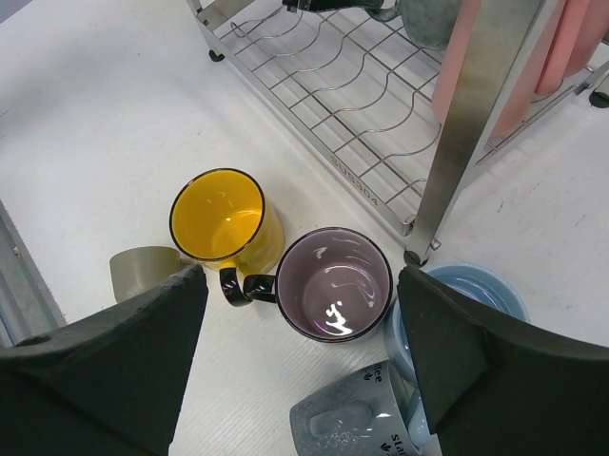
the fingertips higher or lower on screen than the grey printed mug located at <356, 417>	higher
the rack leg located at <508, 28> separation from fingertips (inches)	4.4
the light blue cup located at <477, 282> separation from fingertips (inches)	6.9
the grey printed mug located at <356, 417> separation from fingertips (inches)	6.6
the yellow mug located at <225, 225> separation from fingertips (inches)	10.5
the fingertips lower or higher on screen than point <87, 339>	higher
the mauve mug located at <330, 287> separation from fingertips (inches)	8.2
